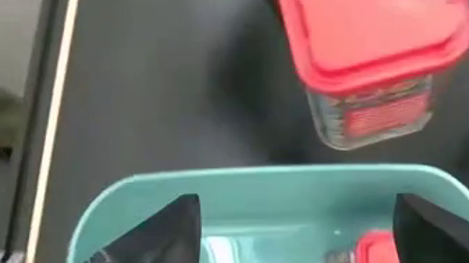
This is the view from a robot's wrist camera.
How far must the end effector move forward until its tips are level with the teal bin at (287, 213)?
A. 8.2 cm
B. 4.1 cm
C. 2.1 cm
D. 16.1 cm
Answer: D
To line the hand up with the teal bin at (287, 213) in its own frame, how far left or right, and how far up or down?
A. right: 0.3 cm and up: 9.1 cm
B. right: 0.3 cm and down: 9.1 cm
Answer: B
